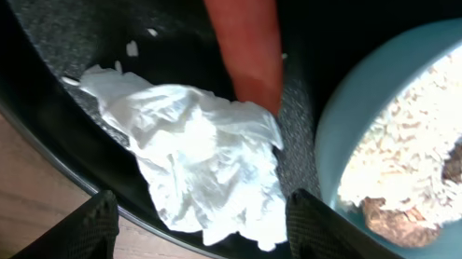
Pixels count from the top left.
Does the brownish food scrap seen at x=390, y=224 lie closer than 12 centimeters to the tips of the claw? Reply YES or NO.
YES
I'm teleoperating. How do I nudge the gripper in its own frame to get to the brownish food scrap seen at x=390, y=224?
right by 7.7 centimeters, down by 2.8 centimeters and forward by 1.7 centimeters
